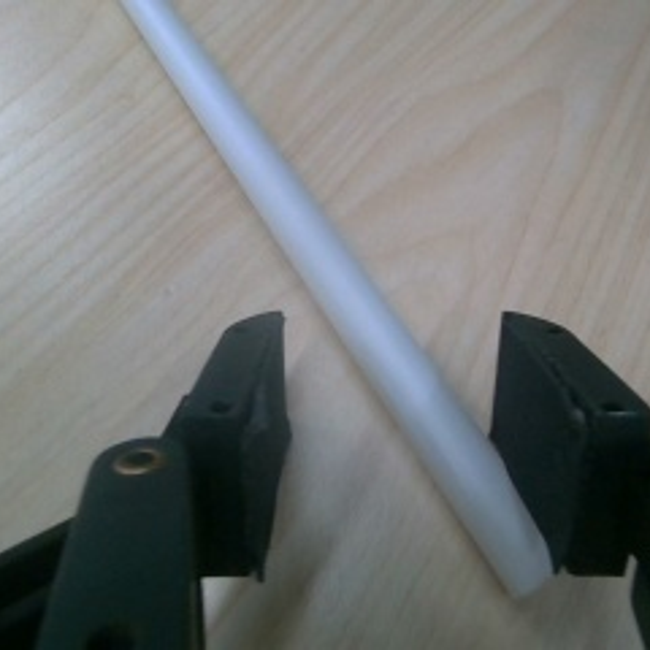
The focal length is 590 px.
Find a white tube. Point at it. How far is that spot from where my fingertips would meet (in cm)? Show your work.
Where the fingertips would meet: pixel (389, 359), depth ≈ 11.2 cm
White tube: pixel (456, 453), depth ≈ 10.3 cm
Ahead = object depth − fingertip depth = 10.3 − 11.2 = -0.9 cm
Right of the fingertips ≈ 1.1 cm
Down from the fingertips ≈ 1.6 cm
Total distance = √(ahead² + right² + down²) = √((-0.9)² + 1.1² + 1.6²) = 2.1 cm
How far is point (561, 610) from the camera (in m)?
0.094
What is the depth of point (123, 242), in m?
0.129
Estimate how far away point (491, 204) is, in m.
0.136
